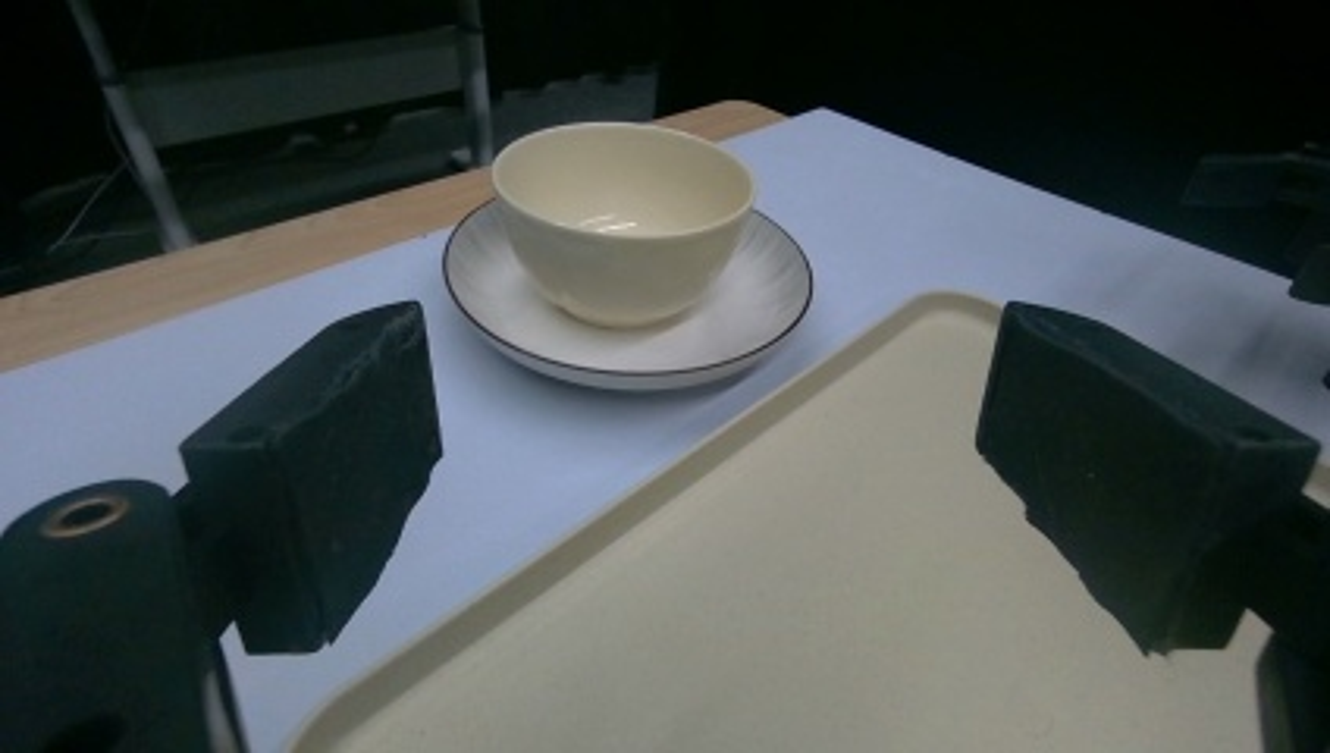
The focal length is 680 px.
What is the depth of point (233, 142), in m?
1.877
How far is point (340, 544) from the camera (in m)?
0.073
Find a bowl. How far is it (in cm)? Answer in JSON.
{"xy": [622, 196], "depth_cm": 36.8}
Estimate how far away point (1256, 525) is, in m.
0.067
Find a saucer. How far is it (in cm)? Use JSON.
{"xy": [694, 349], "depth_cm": 32.5}
